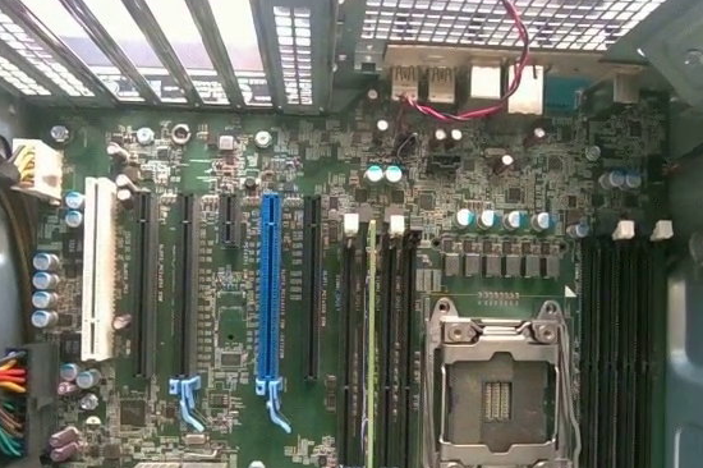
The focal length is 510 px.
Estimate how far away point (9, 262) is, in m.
0.238
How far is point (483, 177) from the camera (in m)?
0.261
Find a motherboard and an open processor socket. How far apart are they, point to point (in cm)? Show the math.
Motherboard: at (231, 330), depth ~ 25.3 cm
Open processor socket: at (495, 398), depth ~ 25.7 cm
Difference in the image plane ~ 13.8 cm
Depth difference = 25.7 - 25.3 = 0.4 cm
Straight-line distance = sqrt(difference in the image plane**2 + depth difference**2) = sqrt(13.8**2 + 0.4**2) = 13.8 cm
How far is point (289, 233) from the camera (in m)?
0.255
